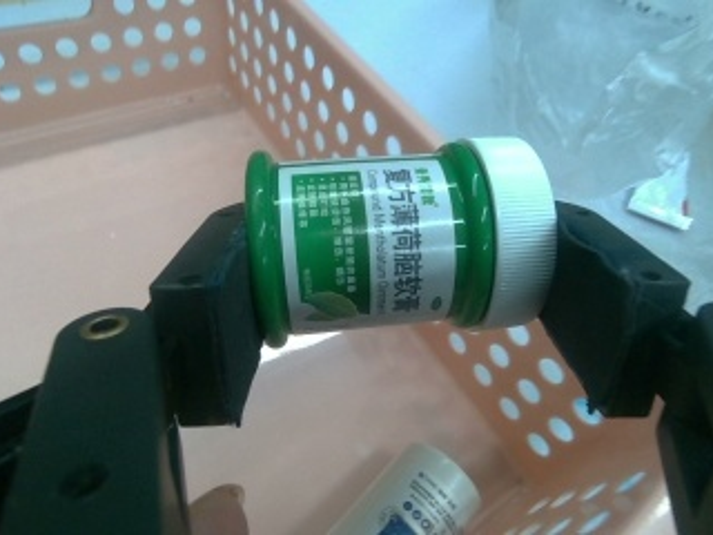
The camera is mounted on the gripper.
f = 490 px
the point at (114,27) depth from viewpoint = 23.2 cm
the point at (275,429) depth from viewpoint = 17.6 cm
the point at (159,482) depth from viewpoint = 4.8 cm
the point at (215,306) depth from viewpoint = 7.2 cm
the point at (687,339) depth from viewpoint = 6.8 cm
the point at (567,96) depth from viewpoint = 32.3 cm
